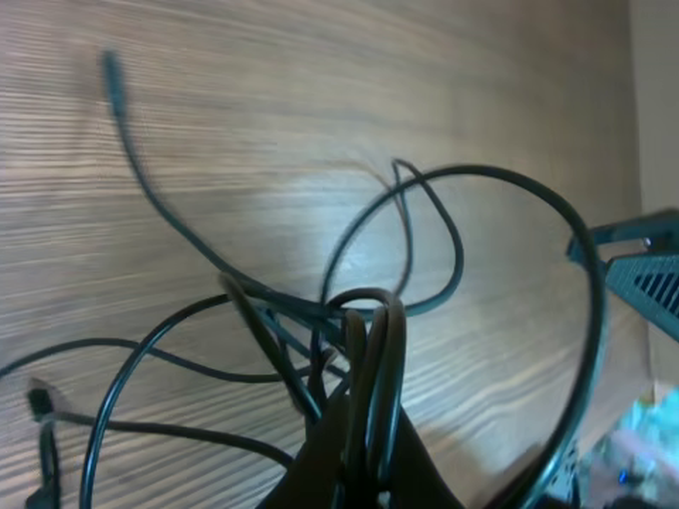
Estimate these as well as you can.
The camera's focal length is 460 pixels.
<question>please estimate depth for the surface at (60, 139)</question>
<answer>244 mm</answer>
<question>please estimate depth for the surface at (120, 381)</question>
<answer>259 mm</answer>
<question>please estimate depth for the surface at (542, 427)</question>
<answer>563 mm</answer>
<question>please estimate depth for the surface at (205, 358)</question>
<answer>291 mm</answer>
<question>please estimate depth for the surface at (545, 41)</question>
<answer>585 mm</answer>
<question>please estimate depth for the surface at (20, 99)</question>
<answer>234 mm</answer>
